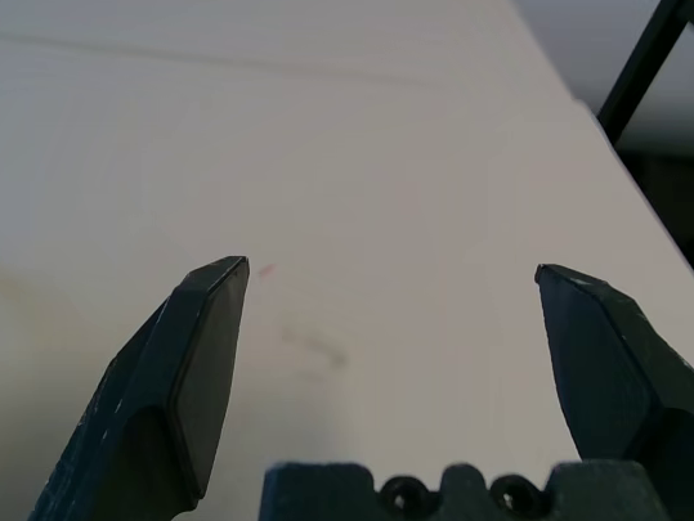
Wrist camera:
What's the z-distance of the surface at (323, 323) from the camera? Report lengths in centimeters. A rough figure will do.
25 centimeters or so.
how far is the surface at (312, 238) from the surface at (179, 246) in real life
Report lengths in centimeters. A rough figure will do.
The distance is about 7 centimeters.
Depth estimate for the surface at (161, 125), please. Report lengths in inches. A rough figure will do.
Maybe 14 inches.
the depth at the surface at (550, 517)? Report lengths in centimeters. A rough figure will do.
Maybe 6 centimeters.
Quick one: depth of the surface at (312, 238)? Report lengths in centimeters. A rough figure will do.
The surface at (312, 238) sits about 29 centimeters away.
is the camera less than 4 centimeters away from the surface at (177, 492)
No
